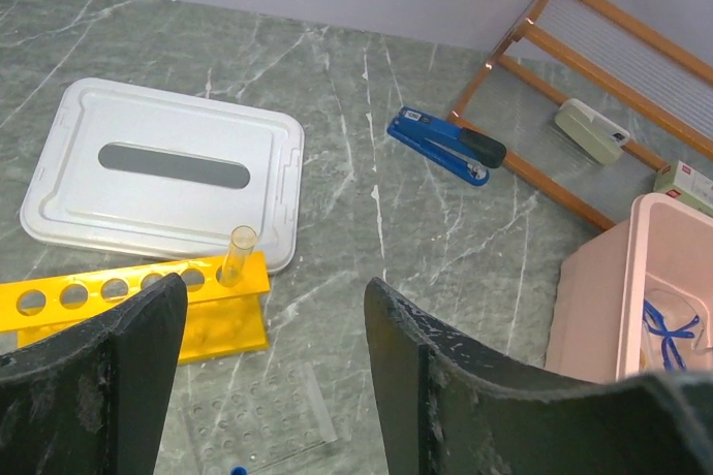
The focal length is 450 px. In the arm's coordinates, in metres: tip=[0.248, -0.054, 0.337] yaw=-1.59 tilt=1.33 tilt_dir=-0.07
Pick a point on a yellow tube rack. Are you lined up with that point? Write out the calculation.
Yellow tube rack: at (225, 330)
Going straight down, the gripper lands at: (216, 385)
Gap right in the picture ≈ 0.004 m
Gap up in the picture ≈ 0.051 m
Picture right, in the arm's axes = (cos(yaw), sin(yaw)) = (cos(-1.59), sin(-1.59)) = (-0.019, -1.000)
Picture up, in the arm's axes = (-sin(yaw), cos(yaw)) = (1.000, -0.019)
Move = gap right × picture right + gap up × picture up = 0.004 × (-0.019, -1.000) + 0.051 × (1.000, -0.019) = (0.051, -0.005) m
New position = tip + move = (0.248, -0.054) + (0.051, -0.005) = (0.299, -0.059) m
Length of the move = √(0.051² + (-0.005)²) = 0.051 m
Lined up (within 0.02 m)? 0.051 ≥ 0.02, so no
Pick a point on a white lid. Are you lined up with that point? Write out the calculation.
White lid: at (167, 167)
Going straight down, the gripper lands at: (216, 385)
Gap right in the picture ≈ -0.074 m
Gap up in the picture ≈ 0.233 m
Picture right, in the arm's axes = (cos(yaw), sin(yaw)) = (cos(-1.59), sin(-1.59)) = (-0.019, -1.000)
Picture up, in the arm's axes = (-sin(yaw), cos(yaw)) = (1.000, -0.019)
Move = gap right × picture right + gap up × picture up = -0.074 × (-0.019, -1.000) + 0.233 × (1.000, -0.019) = (0.234, 0.070) m
New position = tip + move = (0.248, -0.054) + (0.234, 0.070) = (0.482, 0.016) m
Length of the move = √(0.234² + 0.070²) = 0.244 m
Lined up (within 0.02 m)? 0.244 ≥ 0.02, so no
